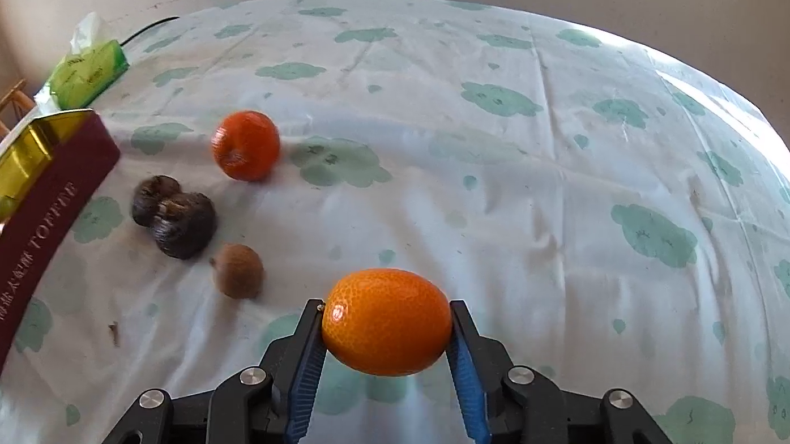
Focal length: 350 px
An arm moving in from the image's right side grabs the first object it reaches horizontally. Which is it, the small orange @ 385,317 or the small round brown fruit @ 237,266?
the small orange
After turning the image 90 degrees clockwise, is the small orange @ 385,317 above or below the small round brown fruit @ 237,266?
below
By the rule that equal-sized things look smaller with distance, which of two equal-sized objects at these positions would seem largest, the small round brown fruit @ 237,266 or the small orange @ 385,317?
the small orange
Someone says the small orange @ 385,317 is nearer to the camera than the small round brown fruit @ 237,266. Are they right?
yes
